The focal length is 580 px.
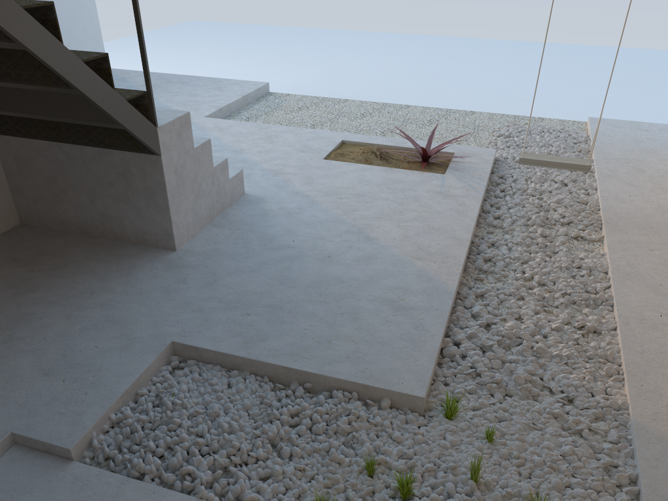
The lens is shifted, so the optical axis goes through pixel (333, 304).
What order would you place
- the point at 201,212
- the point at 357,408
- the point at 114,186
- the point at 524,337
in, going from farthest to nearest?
the point at 201,212
the point at 114,186
the point at 524,337
the point at 357,408

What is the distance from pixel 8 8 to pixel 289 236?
189 centimetres

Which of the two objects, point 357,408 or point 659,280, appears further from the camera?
point 659,280

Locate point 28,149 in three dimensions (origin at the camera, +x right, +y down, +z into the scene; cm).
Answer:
(-179, -91, 337)

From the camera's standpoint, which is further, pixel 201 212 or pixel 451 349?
pixel 201 212

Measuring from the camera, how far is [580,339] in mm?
2873

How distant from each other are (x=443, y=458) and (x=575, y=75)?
36.3ft

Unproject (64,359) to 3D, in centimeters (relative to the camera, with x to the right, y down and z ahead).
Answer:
(-120, 24, 257)

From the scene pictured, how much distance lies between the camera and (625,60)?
12.4 metres

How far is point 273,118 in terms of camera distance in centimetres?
618

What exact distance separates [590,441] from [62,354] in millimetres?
2293

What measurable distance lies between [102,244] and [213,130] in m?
2.33

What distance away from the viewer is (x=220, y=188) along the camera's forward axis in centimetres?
380

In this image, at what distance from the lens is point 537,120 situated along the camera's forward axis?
6222 millimetres

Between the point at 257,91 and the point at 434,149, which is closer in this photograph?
the point at 434,149

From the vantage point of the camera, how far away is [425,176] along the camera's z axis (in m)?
4.49

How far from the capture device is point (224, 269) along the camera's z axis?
3.25 m

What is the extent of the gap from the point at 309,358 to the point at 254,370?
0.26m

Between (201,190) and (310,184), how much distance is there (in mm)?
1008

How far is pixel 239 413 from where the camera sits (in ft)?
7.86

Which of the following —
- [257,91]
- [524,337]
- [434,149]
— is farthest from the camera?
[257,91]

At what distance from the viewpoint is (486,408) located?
2.45 m

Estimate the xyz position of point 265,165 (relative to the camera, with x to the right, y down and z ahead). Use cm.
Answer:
(-56, -113, 465)
